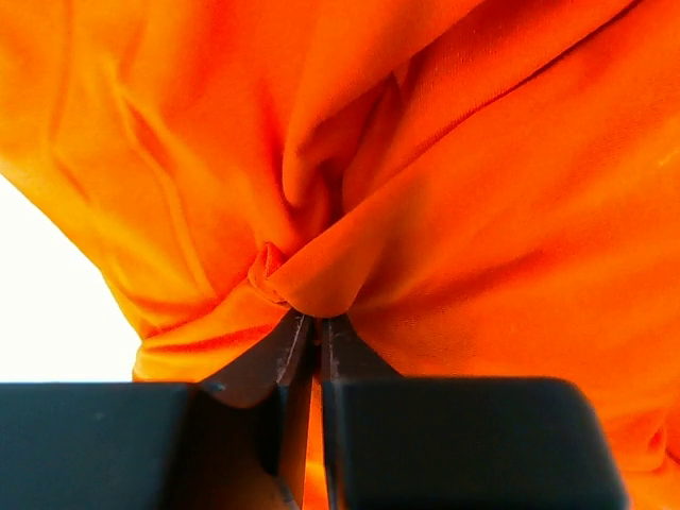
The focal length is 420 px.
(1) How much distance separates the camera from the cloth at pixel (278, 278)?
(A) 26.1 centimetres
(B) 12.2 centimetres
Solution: B
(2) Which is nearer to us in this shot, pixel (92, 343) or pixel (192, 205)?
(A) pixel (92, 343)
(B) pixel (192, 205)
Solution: B
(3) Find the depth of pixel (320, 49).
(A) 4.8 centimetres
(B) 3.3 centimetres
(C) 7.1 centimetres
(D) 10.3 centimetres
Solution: D
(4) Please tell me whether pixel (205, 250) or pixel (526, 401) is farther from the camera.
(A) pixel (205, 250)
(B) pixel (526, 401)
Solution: A
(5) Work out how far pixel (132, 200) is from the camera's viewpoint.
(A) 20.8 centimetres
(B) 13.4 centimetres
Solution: B
